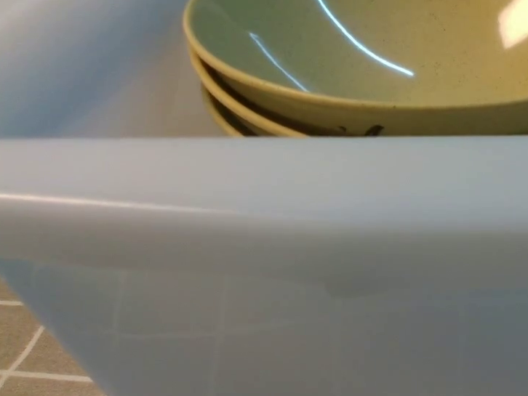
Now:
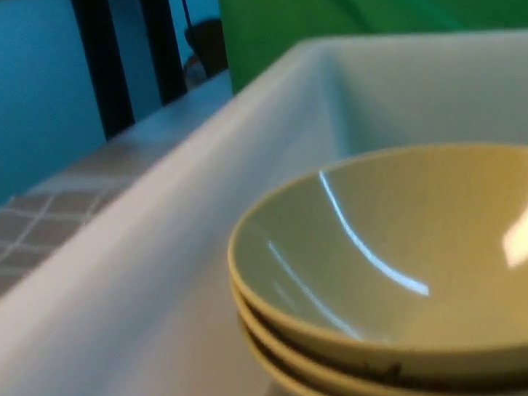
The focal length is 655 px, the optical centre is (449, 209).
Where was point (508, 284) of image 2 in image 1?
[500, 74]
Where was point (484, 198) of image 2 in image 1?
out of view
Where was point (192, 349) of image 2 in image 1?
[154, 125]
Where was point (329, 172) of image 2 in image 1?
out of view
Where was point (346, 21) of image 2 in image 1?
out of view
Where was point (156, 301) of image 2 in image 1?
[104, 64]
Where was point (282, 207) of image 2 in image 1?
out of view
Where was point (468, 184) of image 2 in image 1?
out of view
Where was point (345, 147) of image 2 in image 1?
out of view
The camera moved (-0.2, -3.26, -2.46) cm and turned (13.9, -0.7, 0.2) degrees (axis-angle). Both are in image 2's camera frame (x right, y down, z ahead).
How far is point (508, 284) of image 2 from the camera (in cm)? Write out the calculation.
Match in image 1: (500, 74)
Lens distortion: small
Without the rotation = (500, 74) rotated by (-13.9, 0.7, -0.2) degrees = (507, 235)
Parallax in y = 235 - 284 = -49 px
Pixels from centre = 235 - 209 = 26 px
Depth = (focal length * move down - pixels from centre * move ahead) / parallax = (655 * (-3.26) - 26 * (-2.46)) / (-49) = (-2135.3 - (-63.96)) / (-49) = -2071.34 / (-49) = 42.3 cm
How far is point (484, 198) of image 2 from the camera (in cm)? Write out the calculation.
Match in image 1: out of view, so can't triangulate
Depth by eye ≈ 44.4 cm
